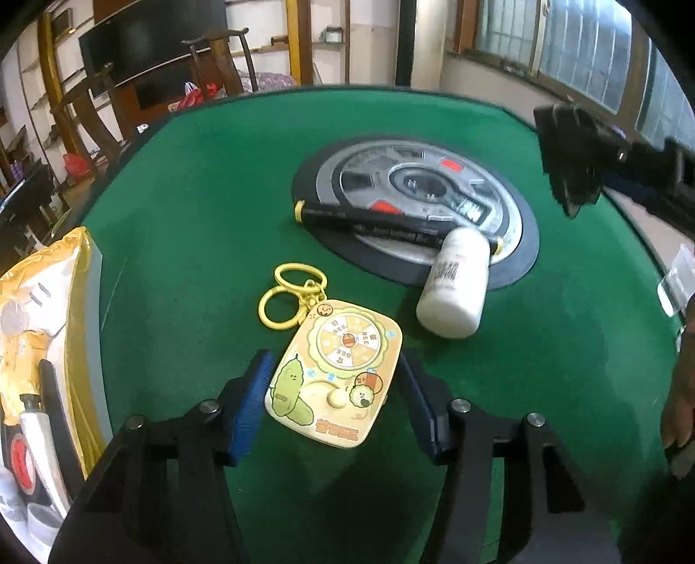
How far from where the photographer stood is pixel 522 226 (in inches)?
7.34

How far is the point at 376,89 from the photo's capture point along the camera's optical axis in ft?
1.391

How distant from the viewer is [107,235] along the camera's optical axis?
0.635 ft

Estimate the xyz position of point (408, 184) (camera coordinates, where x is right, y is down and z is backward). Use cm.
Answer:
(6.4, -8.7, -21.2)

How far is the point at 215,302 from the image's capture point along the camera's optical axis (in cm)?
14.9

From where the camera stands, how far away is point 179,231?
0.187 meters

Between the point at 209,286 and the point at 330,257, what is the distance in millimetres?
79

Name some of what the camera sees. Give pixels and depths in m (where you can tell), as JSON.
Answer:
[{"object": "green felt worktop", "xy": [183, 208], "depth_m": 0.204}, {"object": "yellow-rimmed tray", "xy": [87, 269]}, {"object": "white plastic bottle", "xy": [455, 286], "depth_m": 0.115}, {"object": "yellow cartoon keychain toy", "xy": [335, 378], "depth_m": 0.106}]

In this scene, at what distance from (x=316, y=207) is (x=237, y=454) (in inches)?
5.97

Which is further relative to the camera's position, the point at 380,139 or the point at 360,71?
the point at 360,71

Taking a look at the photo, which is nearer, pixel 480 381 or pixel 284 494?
pixel 284 494

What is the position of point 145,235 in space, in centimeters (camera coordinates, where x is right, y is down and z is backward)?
(-16.1, -4.3, -18.7)

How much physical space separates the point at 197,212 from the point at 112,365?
13.9 cm

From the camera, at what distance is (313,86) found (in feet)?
1.372

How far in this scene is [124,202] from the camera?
0.224 m

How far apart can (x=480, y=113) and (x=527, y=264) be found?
43.2 cm

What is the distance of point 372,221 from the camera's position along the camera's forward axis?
0.545 ft

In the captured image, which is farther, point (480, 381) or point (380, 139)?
point (380, 139)
